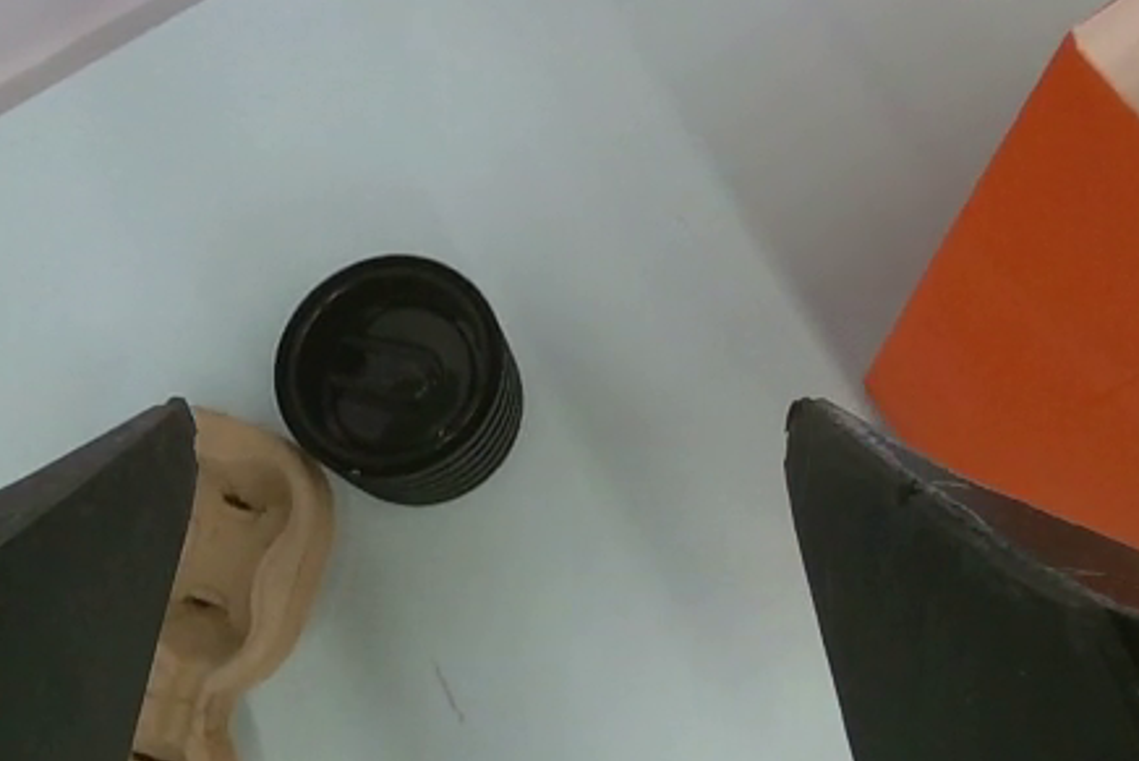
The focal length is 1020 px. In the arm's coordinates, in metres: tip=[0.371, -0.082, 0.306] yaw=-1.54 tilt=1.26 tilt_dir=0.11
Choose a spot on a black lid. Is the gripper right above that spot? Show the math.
Black lid: at (398, 390)
Going straight down, the gripper lands at: (657, 604)
Offset right in the image ≈ -0.091 m
Offset up in the image ≈ 0.077 m
Image right, in the arm's axes = (cos(yaw), sin(yaw)) = (cos(-1.54), sin(-1.54)) = (0.031, -1.000)
Image up, in the arm's axes = (-sin(yaw), cos(yaw)) = (1.000, 0.031)
Move = offset right × image right + offset up × image up = -0.091 × (0.031, -1.000) + 0.077 × (1.000, 0.031) = (0.074, 0.093) m
Goal = tip + move = (0.371, -0.082) + (0.074, 0.093) = (0.445, 0.011) m
Length of the move = √(0.074² + 0.093²) = 0.119 m
Lined up (within 0.02 m)? 0.119 ≥ 0.02, so no
